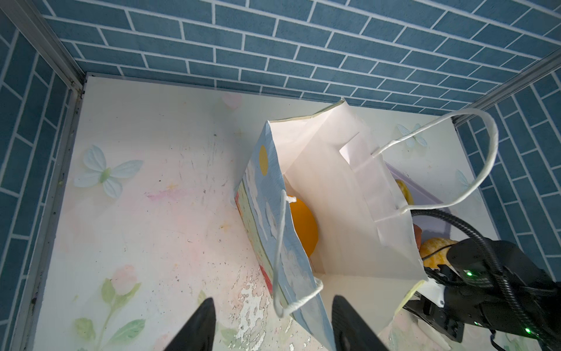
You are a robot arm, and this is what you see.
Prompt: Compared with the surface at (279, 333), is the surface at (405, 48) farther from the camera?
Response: yes

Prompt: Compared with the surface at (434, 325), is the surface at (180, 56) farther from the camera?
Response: yes

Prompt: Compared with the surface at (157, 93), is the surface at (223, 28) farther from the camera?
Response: no

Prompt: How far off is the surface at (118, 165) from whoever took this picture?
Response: I'd estimate 41.3 centimetres.

